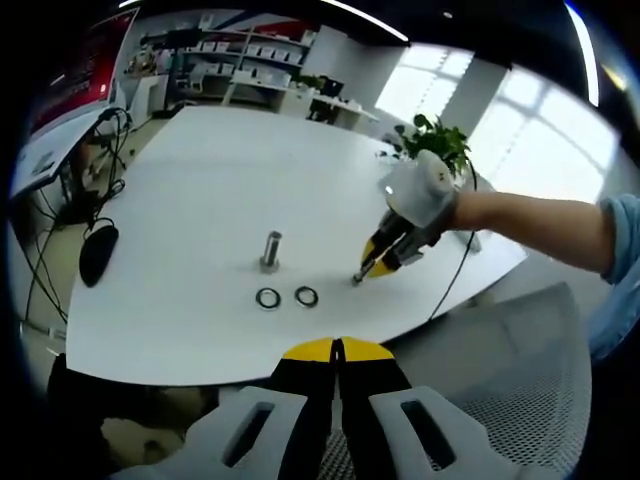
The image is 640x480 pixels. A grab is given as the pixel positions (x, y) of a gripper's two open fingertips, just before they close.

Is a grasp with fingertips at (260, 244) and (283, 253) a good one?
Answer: Yes

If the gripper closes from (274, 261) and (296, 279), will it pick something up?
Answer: No

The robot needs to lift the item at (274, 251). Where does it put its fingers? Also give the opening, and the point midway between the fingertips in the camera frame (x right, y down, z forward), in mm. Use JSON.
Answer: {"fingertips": [[260, 247], [282, 251]], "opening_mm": 34, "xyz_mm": [-87, 7, 296]}

